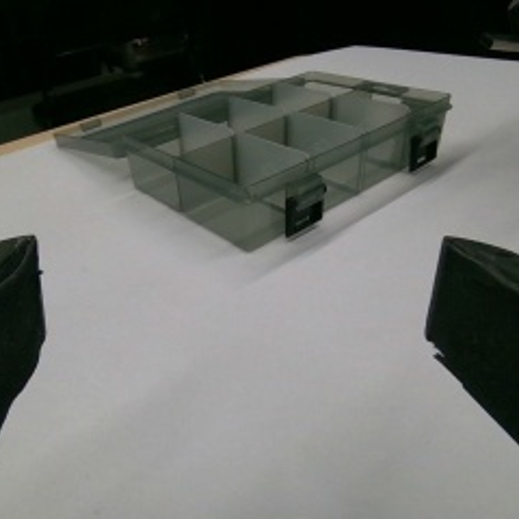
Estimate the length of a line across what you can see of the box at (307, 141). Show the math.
Physical size ≈ 21.4 cm
Endpoints: (146, 193), (449, 97)
Apparent size = √((449 - 146)² + (193 - 97)²) = 318 px
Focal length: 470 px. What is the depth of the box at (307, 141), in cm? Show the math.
Distance from the camera = focal length · physical size / apparent size = 470 · 21.4 / 318 = 31.6 cm
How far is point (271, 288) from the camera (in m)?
0.235
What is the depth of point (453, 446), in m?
0.156
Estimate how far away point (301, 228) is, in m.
0.268
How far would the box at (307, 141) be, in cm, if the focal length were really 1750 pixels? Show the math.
Distance from the camera = focal length · physical size / apparent size = 1750 · 21.4 / 318 = 117.8 cm
